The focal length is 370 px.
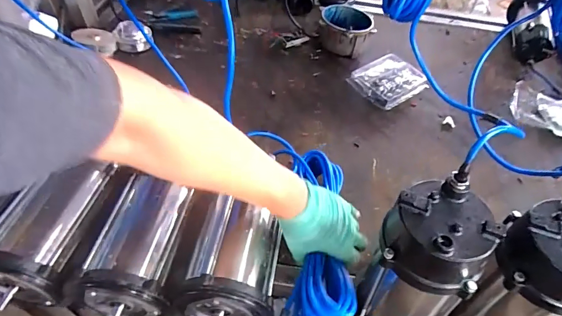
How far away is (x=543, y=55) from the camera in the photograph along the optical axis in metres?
0.996

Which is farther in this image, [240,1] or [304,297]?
[240,1]

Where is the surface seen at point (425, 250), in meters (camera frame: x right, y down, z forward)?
(0.153, 0.098, 0.379)

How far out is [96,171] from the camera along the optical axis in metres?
0.595

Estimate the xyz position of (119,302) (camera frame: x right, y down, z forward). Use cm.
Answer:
(-21.5, 19.5, 50.3)

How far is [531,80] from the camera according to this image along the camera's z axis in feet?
3.174

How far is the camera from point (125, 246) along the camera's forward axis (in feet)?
1.721

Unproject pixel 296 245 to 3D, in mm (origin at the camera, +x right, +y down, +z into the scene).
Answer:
(23, 126, 524)

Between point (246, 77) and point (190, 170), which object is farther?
point (246, 77)

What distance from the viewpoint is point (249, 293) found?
466 millimetres

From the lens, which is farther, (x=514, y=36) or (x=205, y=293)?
(x=514, y=36)

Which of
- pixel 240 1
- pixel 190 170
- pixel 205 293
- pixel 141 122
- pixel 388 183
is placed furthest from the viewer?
pixel 240 1

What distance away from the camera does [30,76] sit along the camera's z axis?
0.262 meters

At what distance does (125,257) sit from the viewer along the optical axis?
515mm

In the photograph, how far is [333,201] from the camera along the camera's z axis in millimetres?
540

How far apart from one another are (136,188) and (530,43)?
1.058 meters

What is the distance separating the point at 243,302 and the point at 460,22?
3.520 ft

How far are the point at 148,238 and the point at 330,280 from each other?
26.3cm

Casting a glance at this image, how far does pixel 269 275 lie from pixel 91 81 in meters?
0.335

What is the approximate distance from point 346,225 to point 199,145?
9.74 inches

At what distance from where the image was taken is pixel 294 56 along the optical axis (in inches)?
40.39

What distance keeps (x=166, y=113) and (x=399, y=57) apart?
792mm

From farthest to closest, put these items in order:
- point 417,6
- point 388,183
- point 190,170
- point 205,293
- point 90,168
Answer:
point 388,183 → point 90,168 → point 417,6 → point 205,293 → point 190,170
